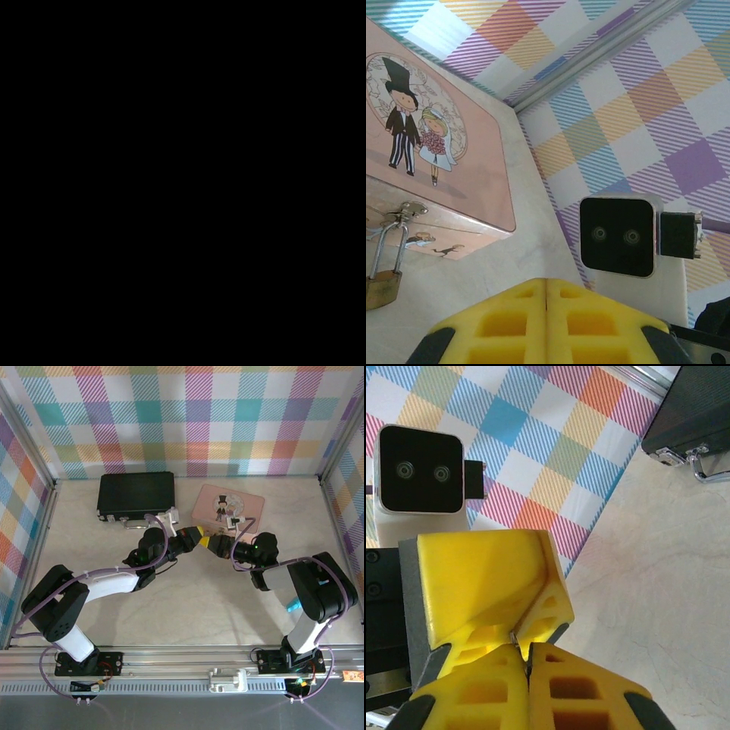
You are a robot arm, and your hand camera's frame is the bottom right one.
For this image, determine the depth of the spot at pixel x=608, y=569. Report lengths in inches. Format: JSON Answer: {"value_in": 20.6}
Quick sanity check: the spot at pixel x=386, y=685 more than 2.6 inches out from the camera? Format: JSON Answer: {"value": true}
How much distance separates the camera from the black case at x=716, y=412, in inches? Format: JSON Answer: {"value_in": 12.4}
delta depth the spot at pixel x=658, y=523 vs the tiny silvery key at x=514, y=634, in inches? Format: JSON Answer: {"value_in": 13.9}
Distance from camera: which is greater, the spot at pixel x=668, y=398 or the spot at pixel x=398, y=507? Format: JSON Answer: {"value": "spot at pixel x=668, y=398"}
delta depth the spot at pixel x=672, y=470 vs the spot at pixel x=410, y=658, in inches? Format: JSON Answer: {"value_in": 15.2}
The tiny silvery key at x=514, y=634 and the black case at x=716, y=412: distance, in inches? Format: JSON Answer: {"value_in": 13.0}
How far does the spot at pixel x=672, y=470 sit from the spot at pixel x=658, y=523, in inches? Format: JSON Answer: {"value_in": 4.0}
